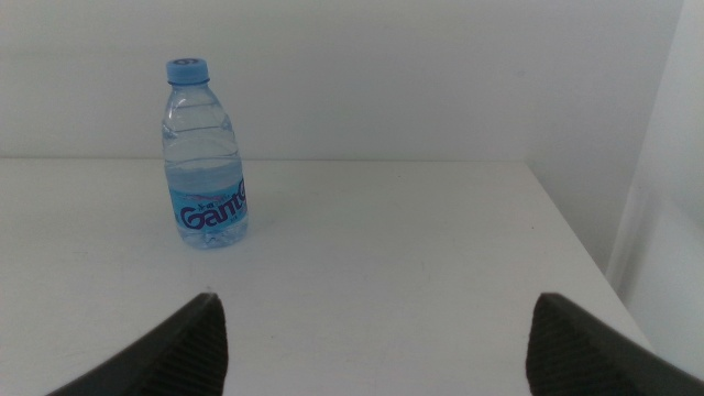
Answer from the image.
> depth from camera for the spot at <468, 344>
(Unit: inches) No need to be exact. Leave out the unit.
14
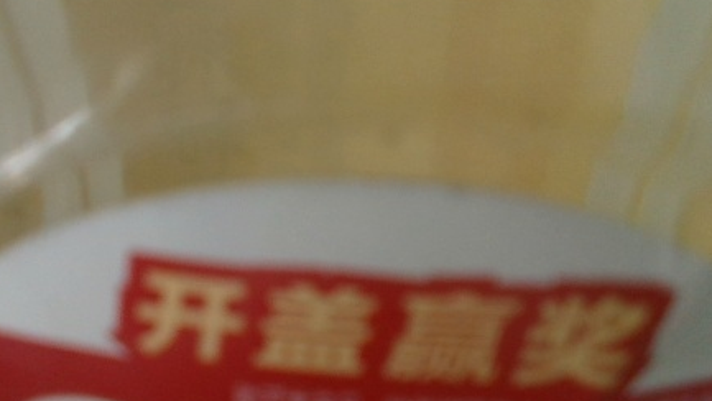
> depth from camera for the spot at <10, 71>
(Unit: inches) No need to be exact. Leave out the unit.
11
